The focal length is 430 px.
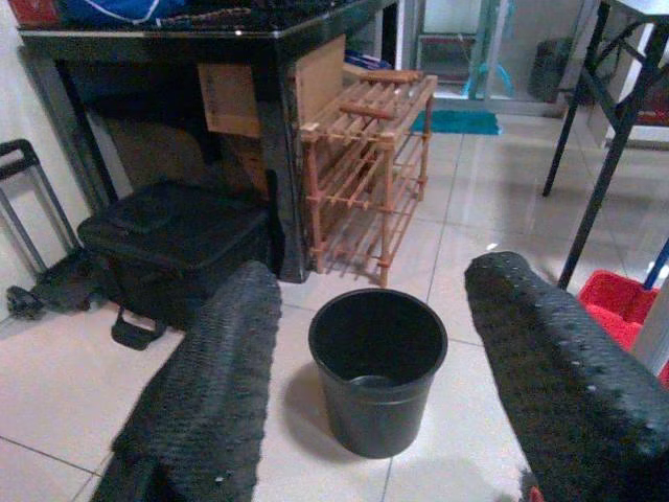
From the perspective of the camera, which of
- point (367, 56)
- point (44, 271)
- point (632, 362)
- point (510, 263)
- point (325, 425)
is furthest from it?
point (367, 56)

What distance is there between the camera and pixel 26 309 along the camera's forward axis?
1.054m

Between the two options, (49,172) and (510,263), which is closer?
(510,263)

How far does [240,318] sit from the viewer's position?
0.248 feet

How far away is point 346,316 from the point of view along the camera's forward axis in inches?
32.96

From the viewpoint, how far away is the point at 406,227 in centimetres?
137.5

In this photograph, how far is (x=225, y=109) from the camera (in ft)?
3.475

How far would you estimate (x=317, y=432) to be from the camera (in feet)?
2.769

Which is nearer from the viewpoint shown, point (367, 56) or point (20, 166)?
point (20, 166)

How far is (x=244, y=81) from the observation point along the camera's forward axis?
3.239ft

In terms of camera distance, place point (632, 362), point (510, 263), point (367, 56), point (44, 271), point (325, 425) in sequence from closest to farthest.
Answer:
point (632, 362) < point (510, 263) < point (325, 425) < point (44, 271) < point (367, 56)

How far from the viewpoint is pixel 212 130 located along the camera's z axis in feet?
3.666

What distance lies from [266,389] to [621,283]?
3.813ft

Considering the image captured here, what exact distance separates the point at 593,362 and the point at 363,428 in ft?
2.473

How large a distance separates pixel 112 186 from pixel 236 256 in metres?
0.549

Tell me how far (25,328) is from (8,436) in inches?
12.21

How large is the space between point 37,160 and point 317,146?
721mm

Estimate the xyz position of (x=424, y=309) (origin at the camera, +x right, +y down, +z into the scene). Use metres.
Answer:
(0.164, 0.113, 0.788)

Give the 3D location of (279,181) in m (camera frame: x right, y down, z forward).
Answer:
(-0.141, -0.165, 1.041)

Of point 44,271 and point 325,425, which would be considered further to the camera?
point 44,271

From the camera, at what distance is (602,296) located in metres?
1.049

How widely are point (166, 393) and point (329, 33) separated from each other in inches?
47.49

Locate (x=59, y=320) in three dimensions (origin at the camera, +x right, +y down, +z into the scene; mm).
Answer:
(-716, 186, 1081)
